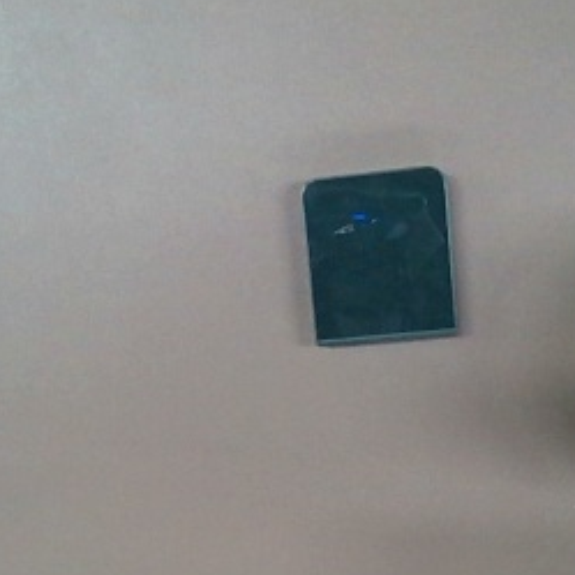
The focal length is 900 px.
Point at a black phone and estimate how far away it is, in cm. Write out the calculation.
Pixel: (372, 225)
Edge pixels: (373, 173), (387, 337)
Size in the image = √((387 - 373)² + (337 - 173)²) = 165 px
True size ≈ 8.3 cm
Distance from the camera = focal length × true size / size in the image = 900 × 8.3 / 165 = 45.3 cm
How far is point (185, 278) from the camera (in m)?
0.468
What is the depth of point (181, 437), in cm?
48.5
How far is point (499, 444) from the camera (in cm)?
47.7
